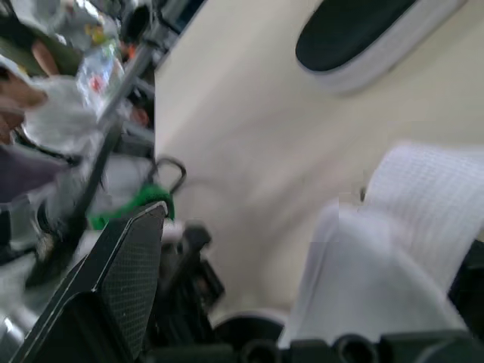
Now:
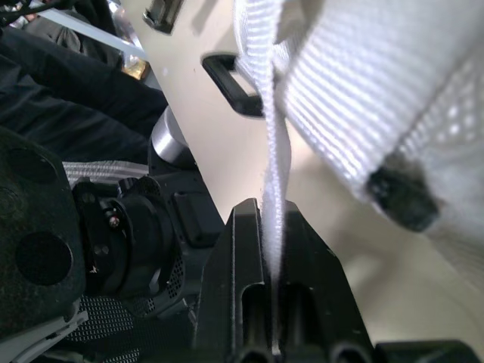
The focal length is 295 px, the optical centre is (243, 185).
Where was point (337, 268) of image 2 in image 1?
on the gripper
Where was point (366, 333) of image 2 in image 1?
on the gripper
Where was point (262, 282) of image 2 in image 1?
on the gripper
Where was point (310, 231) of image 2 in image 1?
on the gripper
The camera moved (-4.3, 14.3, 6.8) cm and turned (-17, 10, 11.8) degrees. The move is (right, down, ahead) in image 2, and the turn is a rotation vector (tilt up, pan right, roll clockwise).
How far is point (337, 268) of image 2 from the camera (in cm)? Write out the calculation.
Match in image 1: it moves with the camera, so can't triangulate
Estimated depth ≈ 6.8 cm
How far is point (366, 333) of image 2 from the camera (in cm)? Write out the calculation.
Match in image 1: it moves with the camera, so can't triangulate
Estimated depth ≈ 5.9 cm
